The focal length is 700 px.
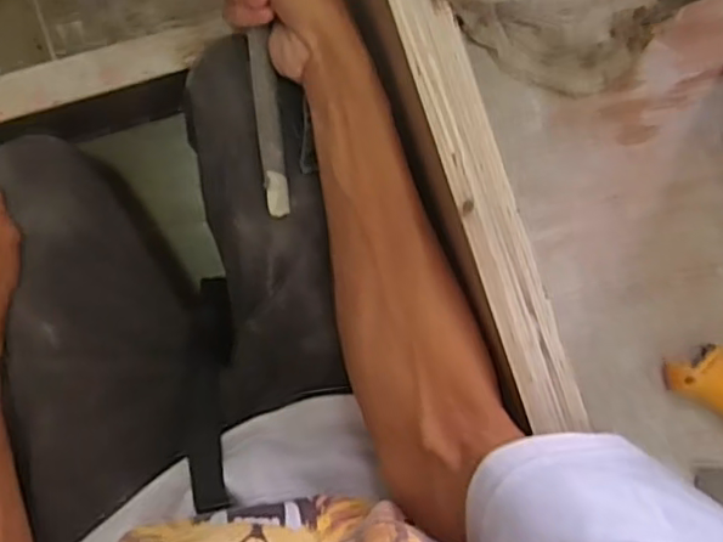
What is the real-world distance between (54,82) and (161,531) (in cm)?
35.5

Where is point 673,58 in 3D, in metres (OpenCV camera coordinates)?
(0.209, -0.143, 0.447)

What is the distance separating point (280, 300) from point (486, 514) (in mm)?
194

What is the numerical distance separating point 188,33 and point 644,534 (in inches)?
18.50

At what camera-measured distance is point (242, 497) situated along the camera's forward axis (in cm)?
45.0

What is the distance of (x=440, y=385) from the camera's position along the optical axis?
1.337 feet

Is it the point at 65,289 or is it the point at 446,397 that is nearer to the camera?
the point at 446,397

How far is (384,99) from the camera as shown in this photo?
1.391 feet

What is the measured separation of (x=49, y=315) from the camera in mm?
494

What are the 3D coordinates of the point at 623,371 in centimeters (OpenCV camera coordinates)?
(16.6, 5.9, 46.1)

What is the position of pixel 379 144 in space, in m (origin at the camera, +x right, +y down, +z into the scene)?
(0.011, -0.080, 0.421)

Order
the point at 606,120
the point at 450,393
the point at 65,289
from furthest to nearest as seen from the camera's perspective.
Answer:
the point at 65,289
the point at 606,120
the point at 450,393

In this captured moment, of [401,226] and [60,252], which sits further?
[60,252]

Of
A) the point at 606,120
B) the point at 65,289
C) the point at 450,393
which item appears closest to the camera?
the point at 450,393

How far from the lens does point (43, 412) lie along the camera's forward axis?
48.7 cm

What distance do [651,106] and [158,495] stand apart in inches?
16.10

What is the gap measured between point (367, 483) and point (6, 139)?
0.38 meters

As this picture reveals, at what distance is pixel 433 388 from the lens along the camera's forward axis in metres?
0.41

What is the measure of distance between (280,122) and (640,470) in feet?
0.95

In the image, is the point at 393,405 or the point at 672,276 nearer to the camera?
the point at 393,405

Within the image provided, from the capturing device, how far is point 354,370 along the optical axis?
43.5 centimetres

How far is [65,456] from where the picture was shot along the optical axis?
487mm

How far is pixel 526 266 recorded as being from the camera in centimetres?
40.4
